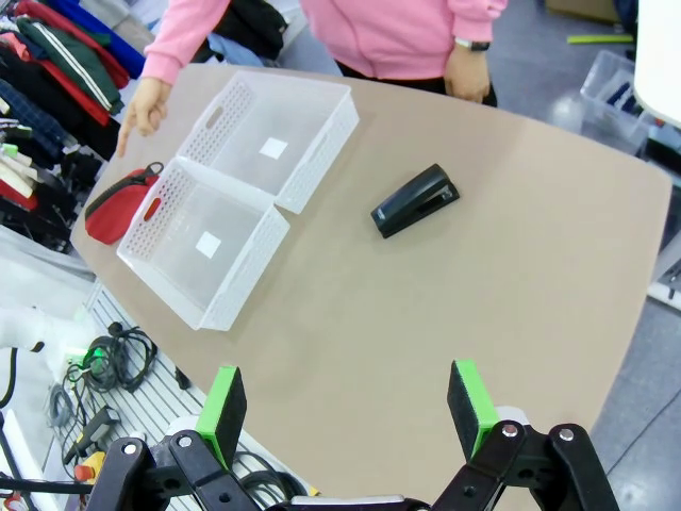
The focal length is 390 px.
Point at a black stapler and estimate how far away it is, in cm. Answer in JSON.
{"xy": [431, 191], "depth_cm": 47.4}
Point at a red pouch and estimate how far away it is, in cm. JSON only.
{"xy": [110, 213], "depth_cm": 73.3}
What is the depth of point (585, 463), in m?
0.07
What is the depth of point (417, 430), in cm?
42.5
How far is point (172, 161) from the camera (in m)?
0.67
